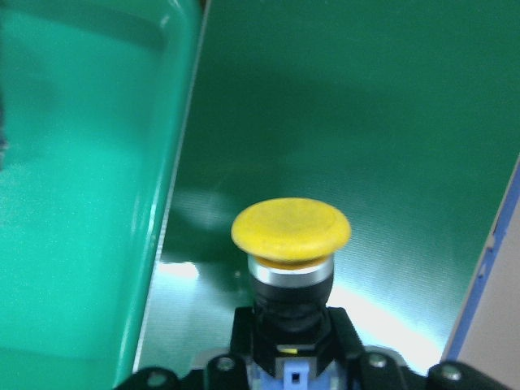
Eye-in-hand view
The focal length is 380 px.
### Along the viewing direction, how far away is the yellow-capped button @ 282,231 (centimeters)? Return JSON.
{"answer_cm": 12.6}

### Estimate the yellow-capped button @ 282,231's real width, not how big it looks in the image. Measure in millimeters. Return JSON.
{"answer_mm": 41}

